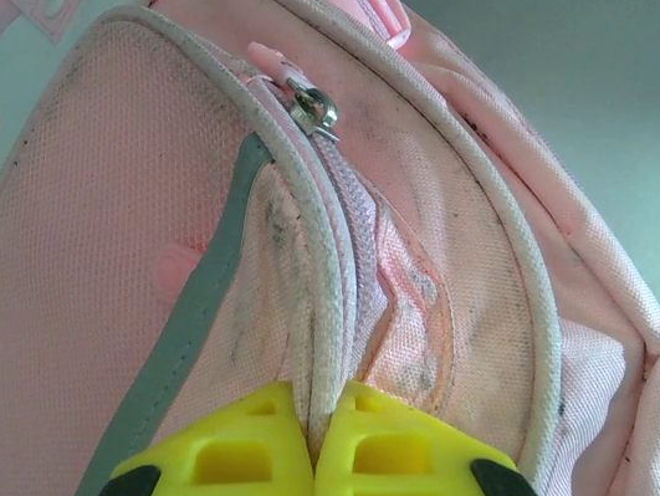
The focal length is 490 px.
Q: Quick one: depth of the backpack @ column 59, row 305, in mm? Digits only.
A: 141
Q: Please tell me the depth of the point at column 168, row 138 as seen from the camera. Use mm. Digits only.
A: 125
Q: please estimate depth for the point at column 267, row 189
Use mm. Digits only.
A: 95
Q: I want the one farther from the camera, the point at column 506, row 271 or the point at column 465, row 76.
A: point at column 465, row 76
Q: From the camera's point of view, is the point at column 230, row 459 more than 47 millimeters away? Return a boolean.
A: true
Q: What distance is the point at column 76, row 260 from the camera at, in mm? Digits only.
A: 136
